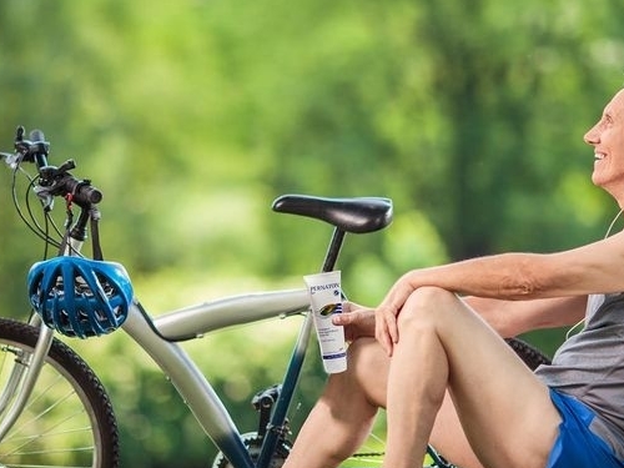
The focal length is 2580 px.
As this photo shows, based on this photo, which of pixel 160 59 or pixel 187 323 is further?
pixel 160 59

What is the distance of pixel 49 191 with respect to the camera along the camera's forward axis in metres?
7.37

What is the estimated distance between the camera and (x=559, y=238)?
97.1ft

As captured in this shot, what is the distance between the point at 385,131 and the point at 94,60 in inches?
164

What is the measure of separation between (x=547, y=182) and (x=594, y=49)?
2.03 m

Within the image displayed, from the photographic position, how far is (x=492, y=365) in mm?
6513

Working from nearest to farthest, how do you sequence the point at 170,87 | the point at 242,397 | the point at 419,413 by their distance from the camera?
the point at 419,413
the point at 242,397
the point at 170,87

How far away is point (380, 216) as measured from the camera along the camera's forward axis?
23.7 ft

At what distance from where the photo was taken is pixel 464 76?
1263 inches

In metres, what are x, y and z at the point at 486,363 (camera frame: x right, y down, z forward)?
(0.44, 0.33, 6.51)

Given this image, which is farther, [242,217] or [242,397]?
[242,217]

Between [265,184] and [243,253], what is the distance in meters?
1.05

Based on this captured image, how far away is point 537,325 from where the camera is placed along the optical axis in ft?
25.0

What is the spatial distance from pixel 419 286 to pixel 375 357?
1.70ft

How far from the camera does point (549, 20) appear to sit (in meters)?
31.5

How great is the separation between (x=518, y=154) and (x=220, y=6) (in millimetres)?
6918

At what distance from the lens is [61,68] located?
94.2 ft

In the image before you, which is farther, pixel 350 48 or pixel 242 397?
pixel 350 48

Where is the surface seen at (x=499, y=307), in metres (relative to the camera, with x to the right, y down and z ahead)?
(0.56, 0.22, 7.71)

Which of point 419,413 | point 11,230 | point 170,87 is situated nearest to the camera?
point 419,413

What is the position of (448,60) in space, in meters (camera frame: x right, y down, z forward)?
(1.71, -2.17, 32.27)

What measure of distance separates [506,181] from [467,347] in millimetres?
24166

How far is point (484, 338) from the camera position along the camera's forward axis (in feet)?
21.5
